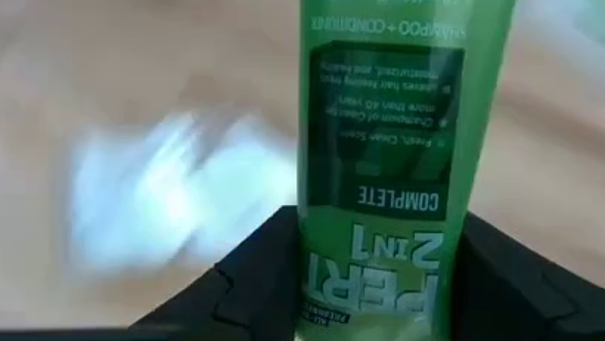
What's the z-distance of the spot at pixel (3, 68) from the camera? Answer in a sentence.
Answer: I'd estimate 13.4 in.
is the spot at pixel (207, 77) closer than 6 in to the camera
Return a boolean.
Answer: False
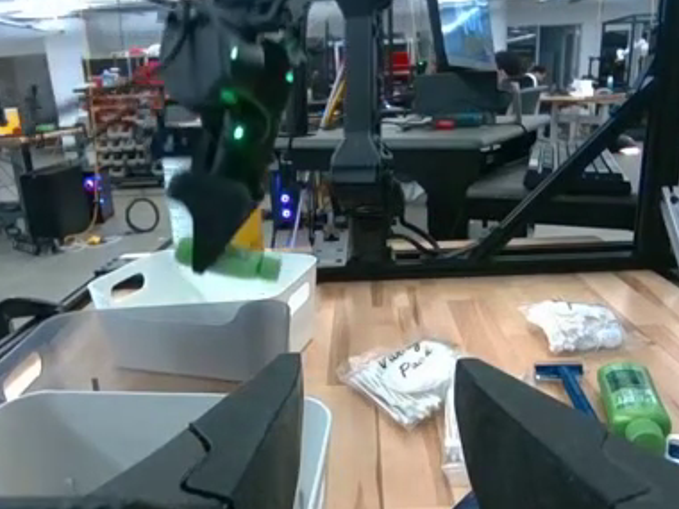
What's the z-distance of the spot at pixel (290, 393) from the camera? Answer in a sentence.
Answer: I'd estimate 3.5 in.
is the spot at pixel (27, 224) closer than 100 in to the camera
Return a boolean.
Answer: False
